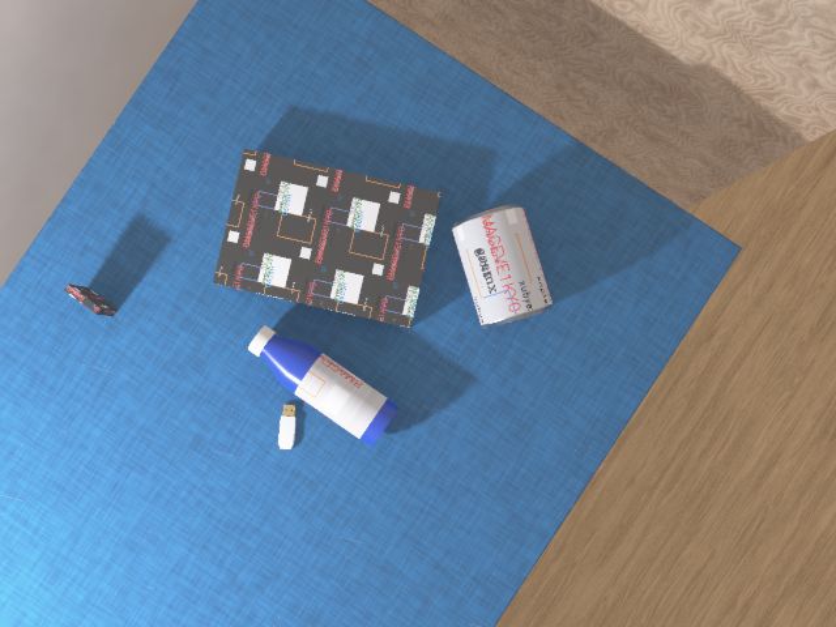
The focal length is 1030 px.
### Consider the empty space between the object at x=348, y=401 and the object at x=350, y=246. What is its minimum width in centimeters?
3.0

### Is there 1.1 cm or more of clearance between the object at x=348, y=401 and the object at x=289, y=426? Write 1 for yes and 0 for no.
1

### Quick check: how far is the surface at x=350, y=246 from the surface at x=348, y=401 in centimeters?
15.6

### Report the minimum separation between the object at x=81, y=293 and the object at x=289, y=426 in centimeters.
19.8

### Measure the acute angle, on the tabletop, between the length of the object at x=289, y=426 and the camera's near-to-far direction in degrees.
1

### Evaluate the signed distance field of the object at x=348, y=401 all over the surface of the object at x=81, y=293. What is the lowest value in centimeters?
14.5

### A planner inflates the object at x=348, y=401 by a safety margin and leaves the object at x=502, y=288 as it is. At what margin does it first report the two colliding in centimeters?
11.5

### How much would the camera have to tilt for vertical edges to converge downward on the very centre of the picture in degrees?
2

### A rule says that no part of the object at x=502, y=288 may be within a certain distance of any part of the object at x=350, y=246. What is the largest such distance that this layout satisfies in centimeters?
1.9

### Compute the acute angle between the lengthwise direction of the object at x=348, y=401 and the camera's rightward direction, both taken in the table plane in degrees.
35

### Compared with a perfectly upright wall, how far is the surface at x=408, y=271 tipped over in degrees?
90

